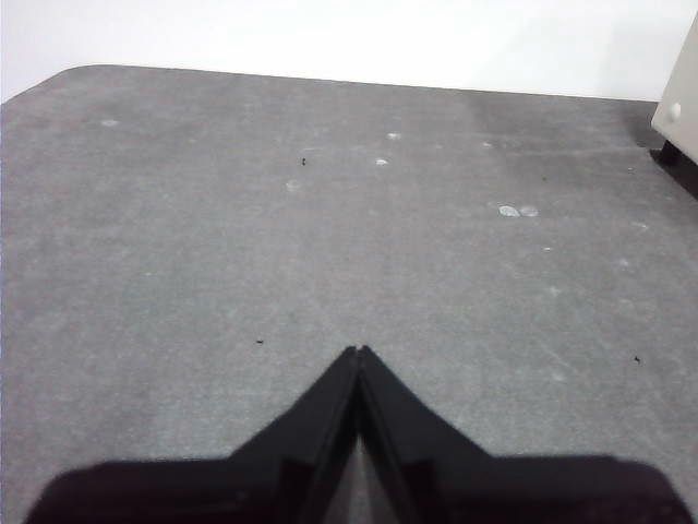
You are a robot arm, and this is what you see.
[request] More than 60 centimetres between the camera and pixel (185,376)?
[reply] no
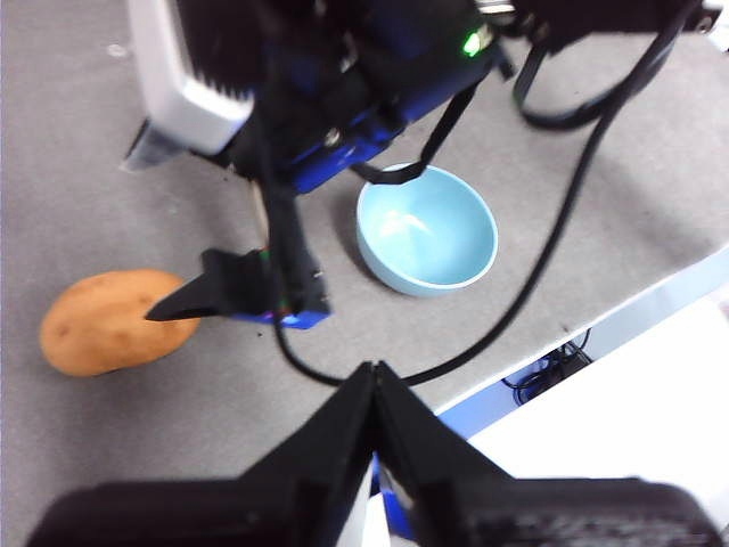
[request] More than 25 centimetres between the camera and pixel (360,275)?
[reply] yes
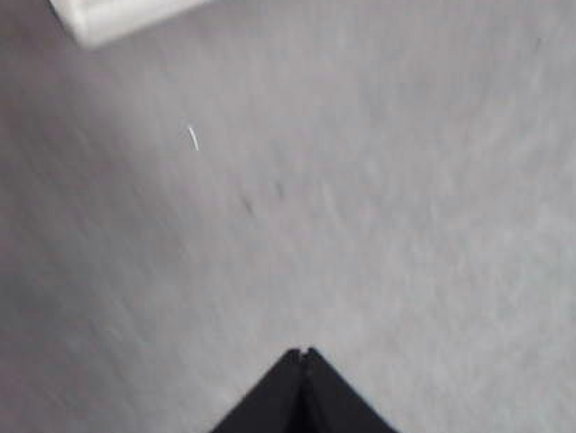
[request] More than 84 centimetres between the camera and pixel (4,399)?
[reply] no
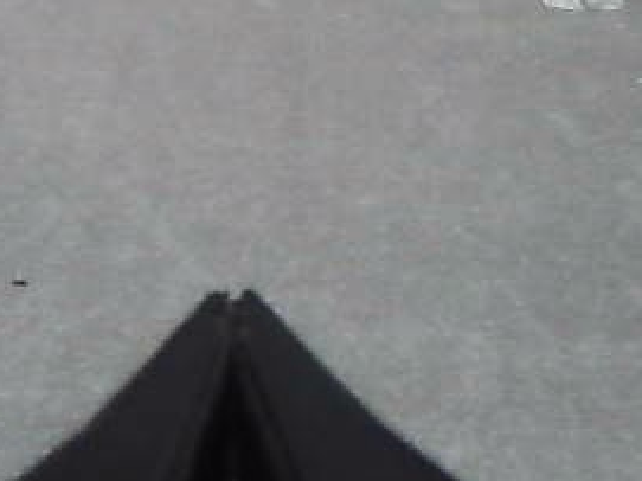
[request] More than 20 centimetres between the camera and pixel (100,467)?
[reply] no
